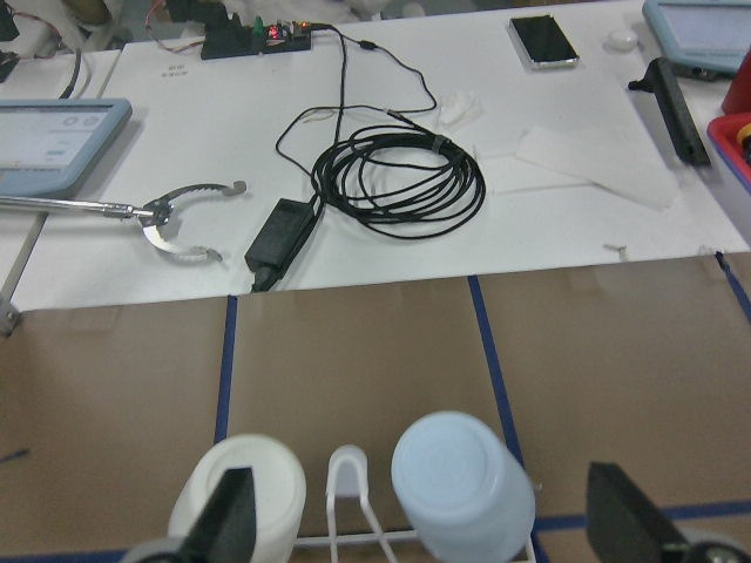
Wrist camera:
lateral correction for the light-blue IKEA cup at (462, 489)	Right
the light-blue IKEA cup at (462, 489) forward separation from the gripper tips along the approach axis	4.0 inches
